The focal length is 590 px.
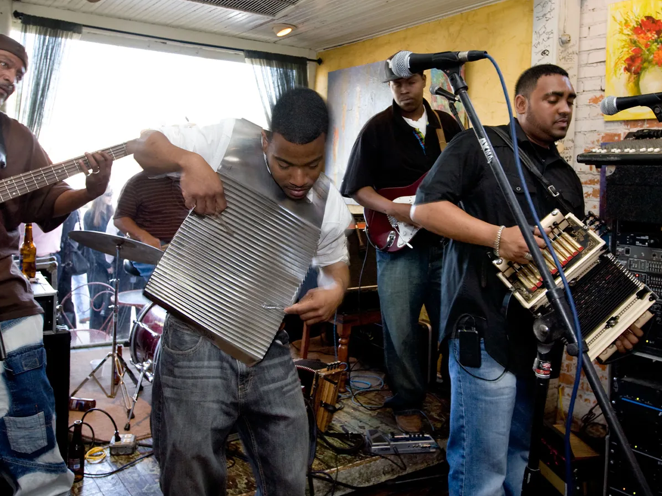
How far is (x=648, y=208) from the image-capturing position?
282cm

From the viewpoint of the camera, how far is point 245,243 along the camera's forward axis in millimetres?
1790

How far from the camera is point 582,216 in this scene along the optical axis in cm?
244

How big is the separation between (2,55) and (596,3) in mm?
3744

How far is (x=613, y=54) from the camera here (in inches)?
156

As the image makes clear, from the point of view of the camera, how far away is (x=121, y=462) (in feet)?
10.9

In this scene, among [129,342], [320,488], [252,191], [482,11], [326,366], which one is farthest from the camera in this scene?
[482,11]

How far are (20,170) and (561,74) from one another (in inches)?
91.6

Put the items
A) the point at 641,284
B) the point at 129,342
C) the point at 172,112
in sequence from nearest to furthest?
the point at 641,284, the point at 129,342, the point at 172,112

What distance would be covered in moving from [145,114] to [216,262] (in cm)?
603

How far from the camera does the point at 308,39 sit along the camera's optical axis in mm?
7782

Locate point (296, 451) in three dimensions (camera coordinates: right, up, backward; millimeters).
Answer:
(-111, -664, -1913)

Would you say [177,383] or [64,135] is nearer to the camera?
[177,383]

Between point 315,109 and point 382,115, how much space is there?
6.01ft

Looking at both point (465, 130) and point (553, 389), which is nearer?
point (465, 130)

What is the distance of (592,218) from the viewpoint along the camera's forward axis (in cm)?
219

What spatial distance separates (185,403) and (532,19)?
4547 mm

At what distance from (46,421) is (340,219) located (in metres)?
1.60

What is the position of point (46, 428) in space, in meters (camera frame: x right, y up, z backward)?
(-1.22, -0.77, -2.54)

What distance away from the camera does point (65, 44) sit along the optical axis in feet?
21.2

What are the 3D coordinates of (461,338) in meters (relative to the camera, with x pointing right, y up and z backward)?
(0.49, -0.34, -2.20)

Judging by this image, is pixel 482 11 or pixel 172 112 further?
pixel 172 112

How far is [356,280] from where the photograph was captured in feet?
15.7
